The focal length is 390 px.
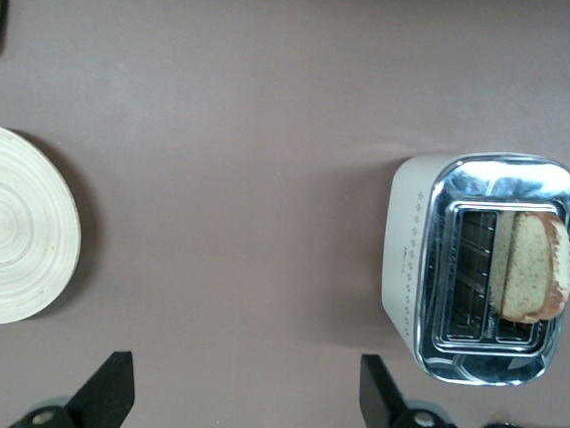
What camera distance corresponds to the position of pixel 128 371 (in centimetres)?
14.4

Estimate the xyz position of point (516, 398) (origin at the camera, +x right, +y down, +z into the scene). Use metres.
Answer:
(0.371, 0.296, 0.612)

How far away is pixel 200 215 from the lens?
57.5cm

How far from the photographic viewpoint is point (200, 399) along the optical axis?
619mm

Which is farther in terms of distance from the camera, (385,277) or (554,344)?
(385,277)

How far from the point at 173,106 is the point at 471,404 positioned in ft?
2.15

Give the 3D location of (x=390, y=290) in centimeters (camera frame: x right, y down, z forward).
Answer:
(14.1, 10.2, 51.7)

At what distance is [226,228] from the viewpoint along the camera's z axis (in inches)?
22.71

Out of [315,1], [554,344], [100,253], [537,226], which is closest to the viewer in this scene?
[537,226]

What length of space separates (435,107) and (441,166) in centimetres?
18.6

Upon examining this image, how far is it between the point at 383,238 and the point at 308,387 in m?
0.27

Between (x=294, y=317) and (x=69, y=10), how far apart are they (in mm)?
551

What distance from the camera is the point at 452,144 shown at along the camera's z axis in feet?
1.83

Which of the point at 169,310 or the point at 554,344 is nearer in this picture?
the point at 554,344

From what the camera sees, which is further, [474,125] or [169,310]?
[169,310]

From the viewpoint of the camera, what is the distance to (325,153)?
560 mm

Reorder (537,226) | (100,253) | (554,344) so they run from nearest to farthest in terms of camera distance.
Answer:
(537,226) < (554,344) < (100,253)

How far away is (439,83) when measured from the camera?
545mm

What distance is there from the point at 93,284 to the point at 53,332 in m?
0.11

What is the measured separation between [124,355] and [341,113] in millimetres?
475

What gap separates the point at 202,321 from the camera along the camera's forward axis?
1.967ft

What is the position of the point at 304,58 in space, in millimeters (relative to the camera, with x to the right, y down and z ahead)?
(27, -217, 541)

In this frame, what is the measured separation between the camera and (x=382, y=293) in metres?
0.56
